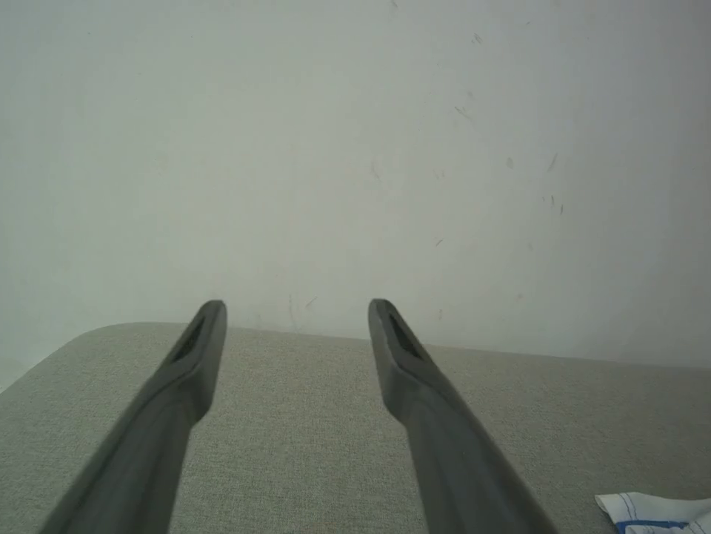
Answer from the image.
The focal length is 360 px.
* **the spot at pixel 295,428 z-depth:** 32.2 cm
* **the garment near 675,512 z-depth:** 29.0 cm
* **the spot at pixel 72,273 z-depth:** 60.3 cm
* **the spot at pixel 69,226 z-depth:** 57.4 cm
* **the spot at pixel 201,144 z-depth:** 54.2 cm
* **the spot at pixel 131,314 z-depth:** 63.5 cm
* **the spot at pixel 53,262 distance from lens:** 59.5 cm
